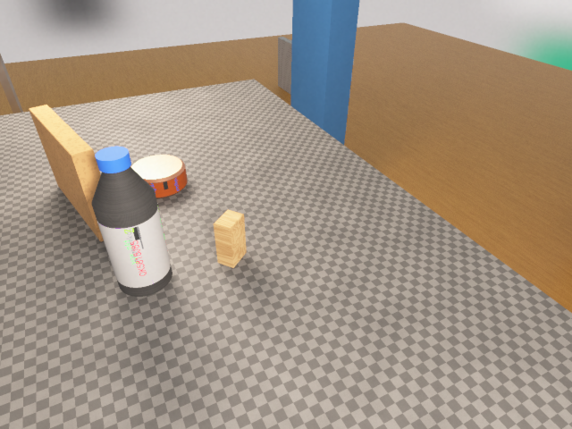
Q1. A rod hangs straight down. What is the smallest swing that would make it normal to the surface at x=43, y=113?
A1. 0 degrees

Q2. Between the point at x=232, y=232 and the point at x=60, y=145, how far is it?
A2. 234 mm

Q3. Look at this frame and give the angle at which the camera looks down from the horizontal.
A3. 36 degrees

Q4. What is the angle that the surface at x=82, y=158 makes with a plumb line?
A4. 0 degrees

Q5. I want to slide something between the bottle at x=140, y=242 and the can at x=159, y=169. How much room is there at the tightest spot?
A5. 134 mm

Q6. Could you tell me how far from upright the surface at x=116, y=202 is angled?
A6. 29 degrees

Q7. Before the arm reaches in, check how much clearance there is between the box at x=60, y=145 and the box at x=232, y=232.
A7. 151 mm

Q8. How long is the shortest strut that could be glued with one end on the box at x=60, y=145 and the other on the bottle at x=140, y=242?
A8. 67 mm

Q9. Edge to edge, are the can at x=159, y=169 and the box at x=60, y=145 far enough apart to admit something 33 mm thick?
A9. yes

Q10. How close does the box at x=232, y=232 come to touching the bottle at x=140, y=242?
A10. 55 mm

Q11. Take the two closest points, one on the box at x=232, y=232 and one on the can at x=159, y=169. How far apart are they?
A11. 156 mm

